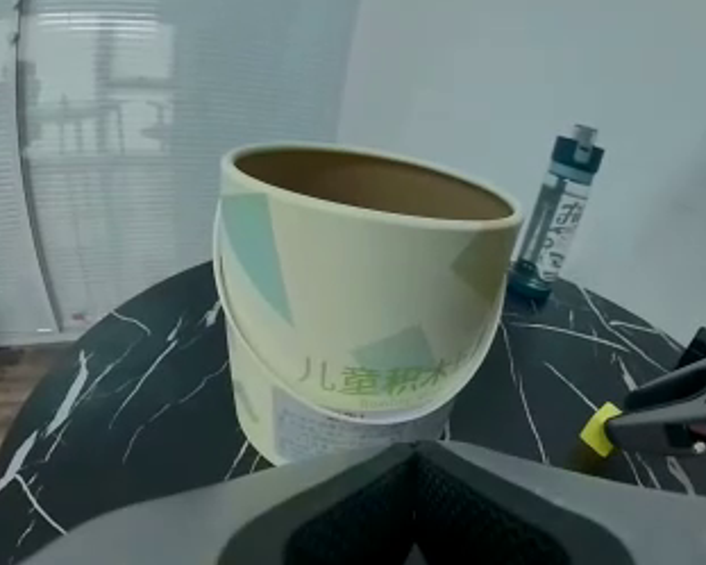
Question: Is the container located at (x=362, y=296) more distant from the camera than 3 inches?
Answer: Yes.

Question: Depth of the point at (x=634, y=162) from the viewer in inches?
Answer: 19.8

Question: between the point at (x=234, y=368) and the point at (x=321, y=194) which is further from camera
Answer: point at (x=321, y=194)

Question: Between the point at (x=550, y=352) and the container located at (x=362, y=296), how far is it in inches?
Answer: 13.0

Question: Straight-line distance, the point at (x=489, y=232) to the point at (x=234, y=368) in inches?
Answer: 6.5

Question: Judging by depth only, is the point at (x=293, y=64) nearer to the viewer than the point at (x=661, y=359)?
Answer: No.

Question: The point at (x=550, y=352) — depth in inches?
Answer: 14.2

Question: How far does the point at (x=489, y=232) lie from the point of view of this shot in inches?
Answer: 5.3

